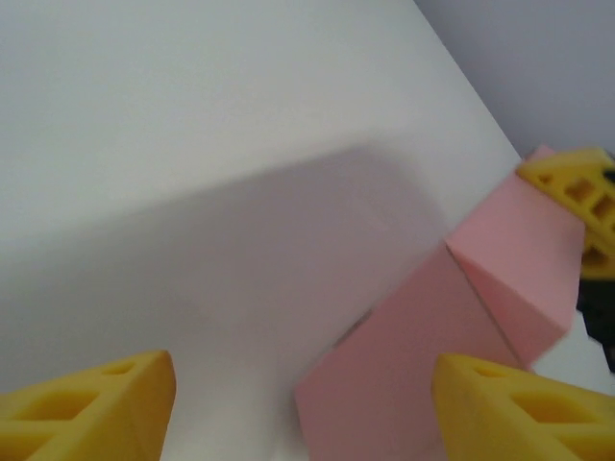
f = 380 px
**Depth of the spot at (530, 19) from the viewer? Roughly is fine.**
58 cm.

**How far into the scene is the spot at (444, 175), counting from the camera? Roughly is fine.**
38 cm.

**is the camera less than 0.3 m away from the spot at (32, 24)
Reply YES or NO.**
YES.

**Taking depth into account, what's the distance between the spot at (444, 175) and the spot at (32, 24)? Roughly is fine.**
35 cm.

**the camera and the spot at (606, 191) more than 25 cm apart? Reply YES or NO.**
NO.

